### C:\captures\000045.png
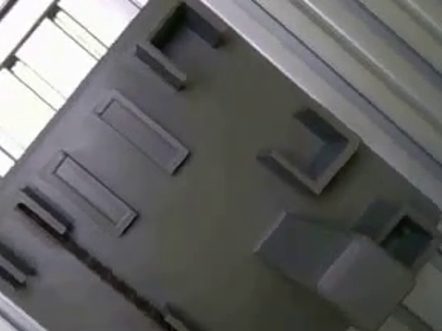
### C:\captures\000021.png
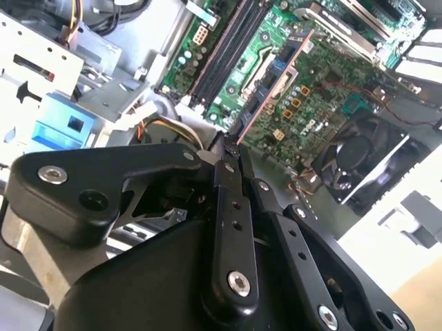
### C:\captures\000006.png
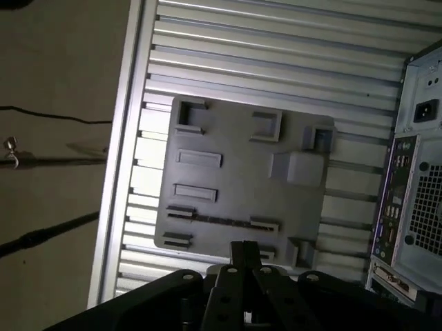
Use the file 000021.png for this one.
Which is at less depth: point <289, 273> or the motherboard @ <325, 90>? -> point <289, 273>
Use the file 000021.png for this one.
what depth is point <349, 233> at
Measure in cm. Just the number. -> 27.4
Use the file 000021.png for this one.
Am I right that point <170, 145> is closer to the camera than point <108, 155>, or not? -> Nope
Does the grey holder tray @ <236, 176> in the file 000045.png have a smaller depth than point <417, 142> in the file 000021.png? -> Nope
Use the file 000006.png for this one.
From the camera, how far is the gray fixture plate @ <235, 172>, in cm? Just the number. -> 36.3
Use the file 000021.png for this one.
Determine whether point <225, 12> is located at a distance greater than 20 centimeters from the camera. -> Yep
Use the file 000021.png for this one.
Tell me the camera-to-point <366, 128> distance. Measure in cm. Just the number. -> 29.8
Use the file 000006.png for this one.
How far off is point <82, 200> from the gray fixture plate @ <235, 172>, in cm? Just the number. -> 102.8
